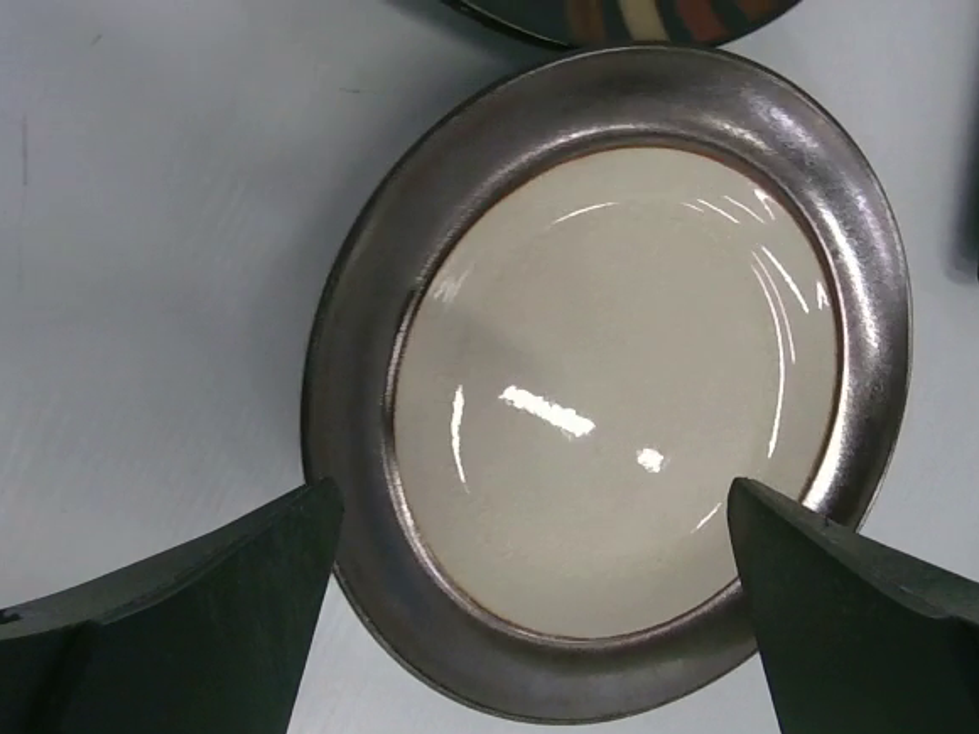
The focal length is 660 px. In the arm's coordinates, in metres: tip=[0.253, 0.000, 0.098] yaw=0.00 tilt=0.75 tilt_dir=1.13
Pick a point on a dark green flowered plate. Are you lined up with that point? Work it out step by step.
Dark green flowered plate: pixel (562, 24)
Going straight down, the gripper lands at: (459, 429)
Offset right in the picture ≈ 0.028 m
Offset up in the picture ≈ 0.115 m
Picture right, in the arm's axes = (cos(yaw), sin(yaw)) = (cos(0.00), sin(0.00)) = (1.000, 0.000)
Picture up, in the arm's axes = (-sin(yaw), cos(yaw)) = (0.000, 1.000)
Move = offset right × picture right + offset up × picture up = 0.028 × (1.000, 0.000) + 0.115 × (0.000, 1.000) = (0.028, 0.115) m
Goal = tip + move = (0.253, 0.000) + (0.028, 0.115) = (0.281, 0.115) m
Length of the move = √(0.028² + 0.115²) = 0.118 m
Lined up (within 0.02 m)? 0.118 ≥ 0.02, so no
